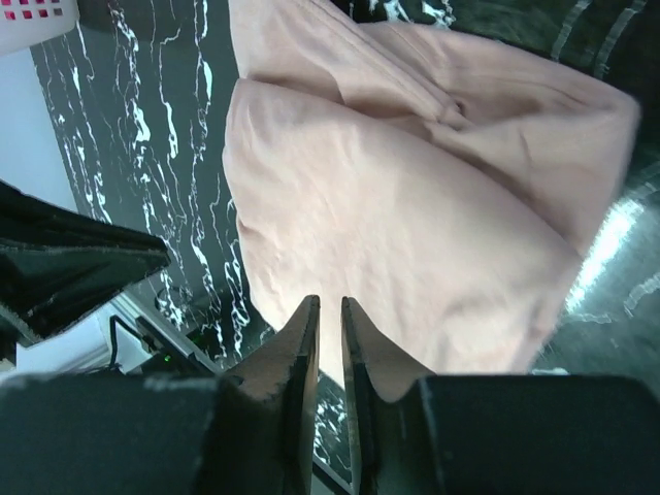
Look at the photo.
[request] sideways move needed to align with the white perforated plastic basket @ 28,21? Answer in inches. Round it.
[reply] 10 in left
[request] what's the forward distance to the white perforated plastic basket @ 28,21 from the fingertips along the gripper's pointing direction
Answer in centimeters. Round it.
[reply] 29 cm
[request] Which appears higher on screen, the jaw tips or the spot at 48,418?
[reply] The jaw tips
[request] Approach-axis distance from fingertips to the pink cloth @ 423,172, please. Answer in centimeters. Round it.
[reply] 6 cm
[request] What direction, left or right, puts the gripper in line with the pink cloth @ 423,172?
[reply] Right
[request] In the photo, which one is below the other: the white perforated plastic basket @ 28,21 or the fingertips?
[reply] The fingertips
